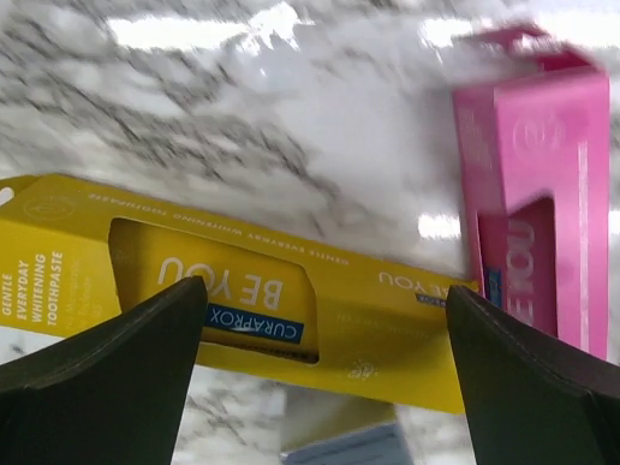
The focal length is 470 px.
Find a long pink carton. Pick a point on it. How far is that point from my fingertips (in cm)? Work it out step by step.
Where the fingertips would meet: pixel (327, 295), depth ≈ 14.9 cm
Long pink carton: pixel (532, 129), depth ≈ 12.8 cm
Ahead = object depth − fingertip depth = 12.8 − 14.9 = -2.1 cm
Right of the fingertips ≈ 5.7 cm
Down from the fingertips ≈ -4.8 cm
Straight-line distance = √(ahead² + right² + down²) = √((-2.1)² + 5.7² + (-4.8)²) = 7.7 cm
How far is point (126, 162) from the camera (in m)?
0.159
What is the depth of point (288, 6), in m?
0.147
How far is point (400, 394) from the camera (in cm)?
16.2
